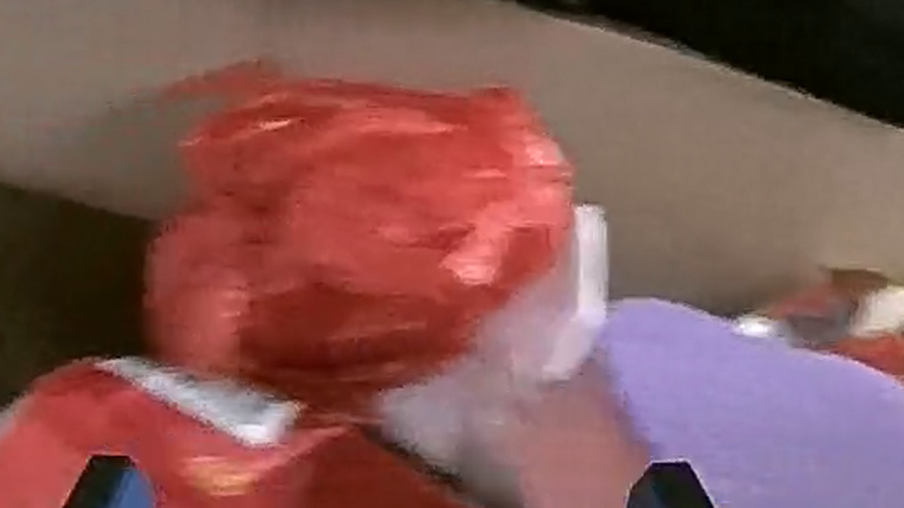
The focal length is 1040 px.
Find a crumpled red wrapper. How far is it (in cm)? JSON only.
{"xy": [367, 232], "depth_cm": 21.9}
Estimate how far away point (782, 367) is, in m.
0.186
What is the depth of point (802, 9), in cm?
25.3
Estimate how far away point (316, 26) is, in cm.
29.4
